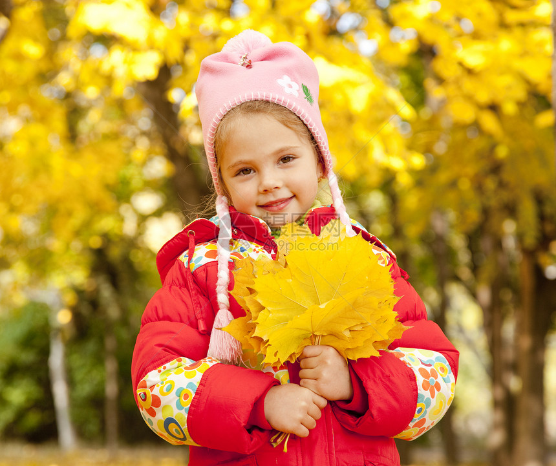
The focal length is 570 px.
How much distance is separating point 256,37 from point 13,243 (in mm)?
8609

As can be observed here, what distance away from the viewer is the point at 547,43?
3.81m

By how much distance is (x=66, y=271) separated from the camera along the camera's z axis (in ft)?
36.0

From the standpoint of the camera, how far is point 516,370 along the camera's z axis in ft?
35.3

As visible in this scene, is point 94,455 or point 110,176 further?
point 94,455

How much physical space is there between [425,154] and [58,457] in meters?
7.26

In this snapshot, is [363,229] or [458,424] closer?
[363,229]

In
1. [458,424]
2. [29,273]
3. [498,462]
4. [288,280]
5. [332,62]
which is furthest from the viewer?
[458,424]

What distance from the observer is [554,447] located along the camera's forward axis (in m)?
19.7

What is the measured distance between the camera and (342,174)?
4.79 m

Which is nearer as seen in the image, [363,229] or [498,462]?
[363,229]

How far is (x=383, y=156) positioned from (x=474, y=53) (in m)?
0.97

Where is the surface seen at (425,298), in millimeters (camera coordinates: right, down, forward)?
(3195, 1419, 12297)

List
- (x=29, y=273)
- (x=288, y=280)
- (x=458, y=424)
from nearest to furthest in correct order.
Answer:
(x=288, y=280)
(x=29, y=273)
(x=458, y=424)

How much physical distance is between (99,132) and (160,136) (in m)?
3.07

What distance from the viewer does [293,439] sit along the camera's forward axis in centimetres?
149

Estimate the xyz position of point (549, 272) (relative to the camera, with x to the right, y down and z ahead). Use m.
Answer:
(3.77, 0.55, 7.85)

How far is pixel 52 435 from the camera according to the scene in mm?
13508

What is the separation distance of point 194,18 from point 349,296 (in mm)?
3412

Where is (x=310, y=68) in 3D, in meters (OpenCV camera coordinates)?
(0.11, -0.55, 1.87)

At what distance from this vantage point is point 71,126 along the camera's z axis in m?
9.40

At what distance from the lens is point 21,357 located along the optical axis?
13.1 meters

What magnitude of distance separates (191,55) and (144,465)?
6138mm
